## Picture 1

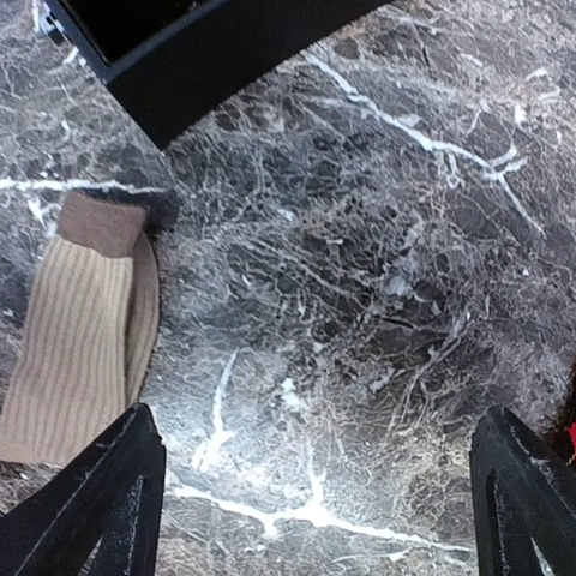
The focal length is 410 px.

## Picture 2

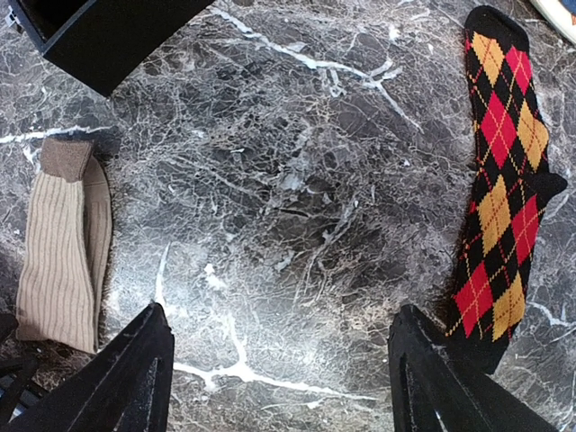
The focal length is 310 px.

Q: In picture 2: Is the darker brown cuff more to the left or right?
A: left
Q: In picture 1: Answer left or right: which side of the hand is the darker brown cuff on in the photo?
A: left
